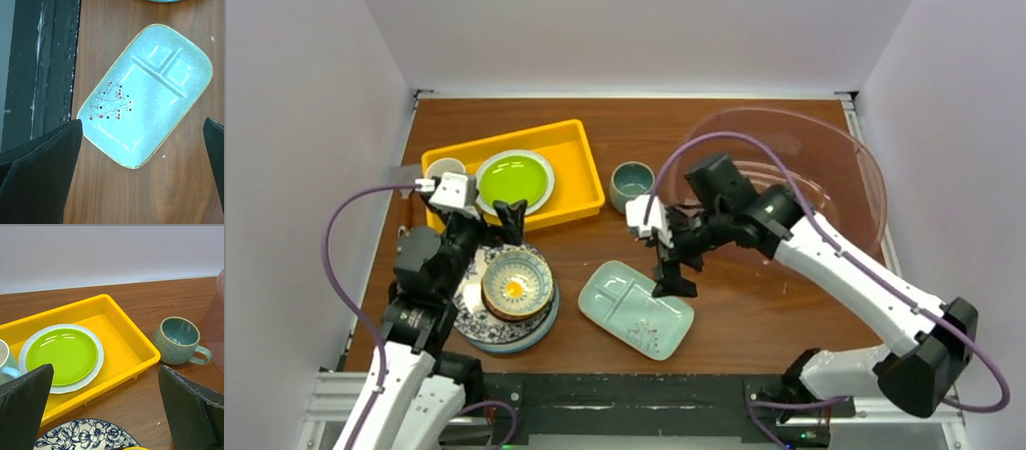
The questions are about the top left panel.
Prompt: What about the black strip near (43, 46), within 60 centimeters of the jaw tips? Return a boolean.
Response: true

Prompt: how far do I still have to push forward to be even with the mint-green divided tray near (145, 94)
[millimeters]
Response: Looks like 143 millimeters.

